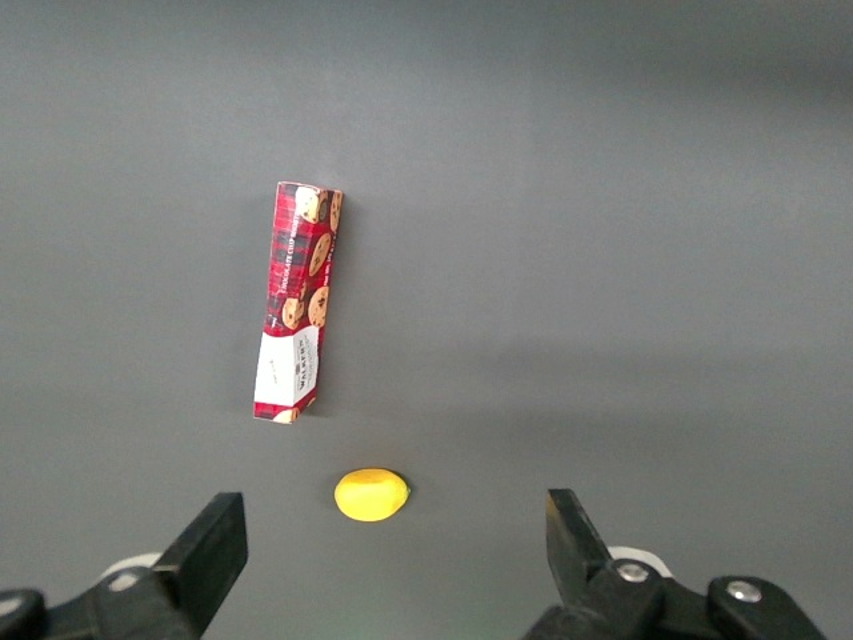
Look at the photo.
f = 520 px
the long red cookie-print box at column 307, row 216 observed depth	47.6 centimeters
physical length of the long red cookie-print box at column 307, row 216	23.1 centimeters
